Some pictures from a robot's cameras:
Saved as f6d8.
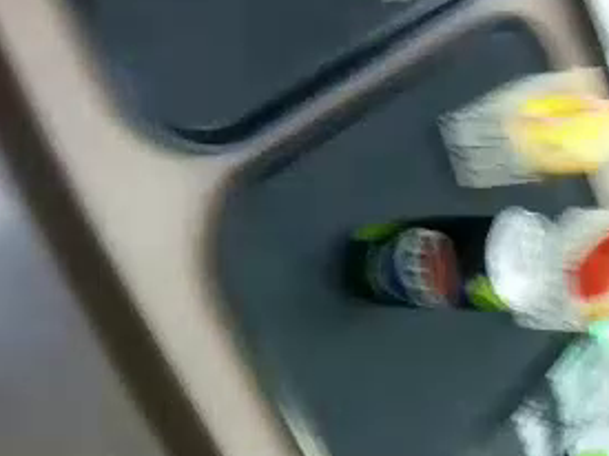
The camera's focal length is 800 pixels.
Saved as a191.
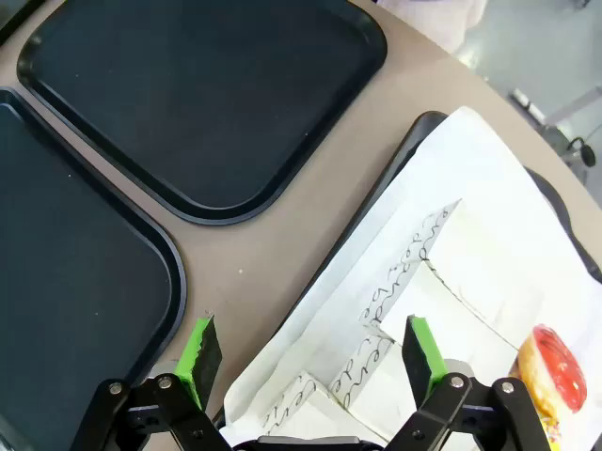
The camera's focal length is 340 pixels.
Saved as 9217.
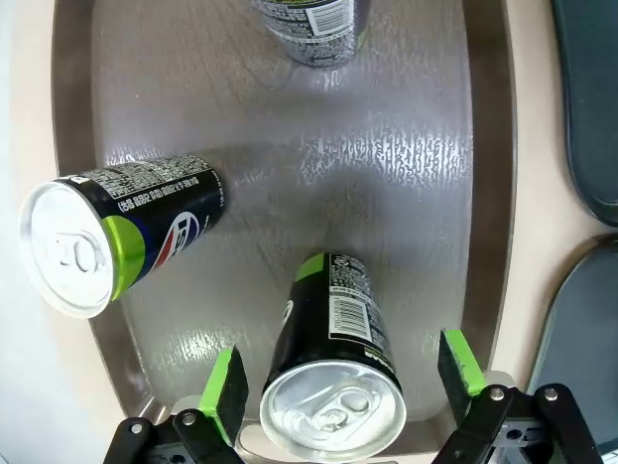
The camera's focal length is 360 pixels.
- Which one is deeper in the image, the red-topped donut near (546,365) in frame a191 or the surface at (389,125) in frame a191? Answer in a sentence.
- My answer is the surface at (389,125) in frame a191.
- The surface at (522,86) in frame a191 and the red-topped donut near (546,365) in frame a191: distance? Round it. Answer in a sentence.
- My estimate is 156cm.
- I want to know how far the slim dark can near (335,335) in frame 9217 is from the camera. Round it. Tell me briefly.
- About 13cm.
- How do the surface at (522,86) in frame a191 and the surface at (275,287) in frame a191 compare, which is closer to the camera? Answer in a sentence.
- That's the surface at (275,287) in frame a191.
